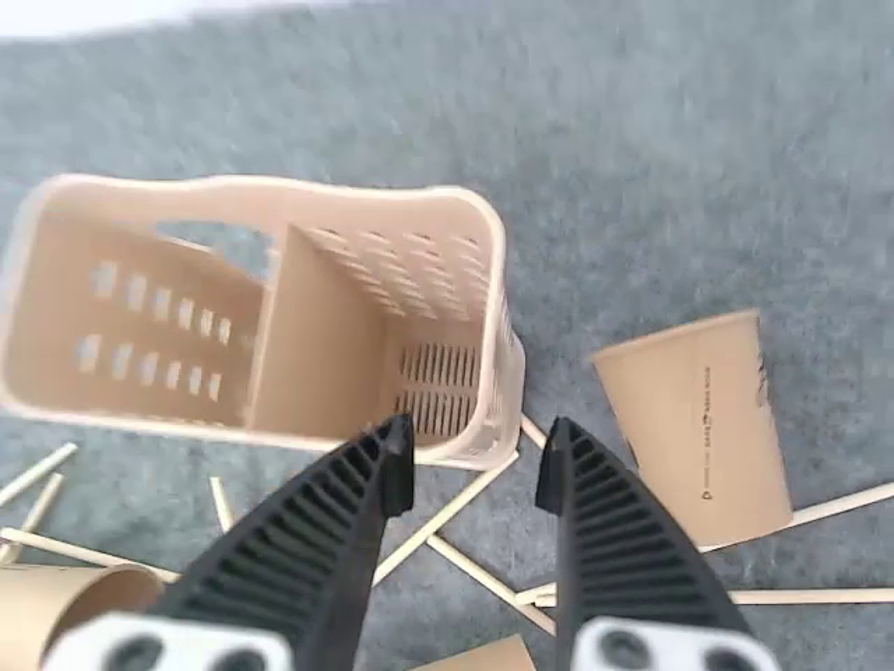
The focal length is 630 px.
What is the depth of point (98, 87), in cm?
40.8
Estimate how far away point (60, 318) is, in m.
0.211
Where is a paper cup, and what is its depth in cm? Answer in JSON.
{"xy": [685, 385], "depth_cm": 24.7}
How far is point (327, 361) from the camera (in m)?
0.256
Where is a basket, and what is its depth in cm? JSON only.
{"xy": [134, 332], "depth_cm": 24.6}
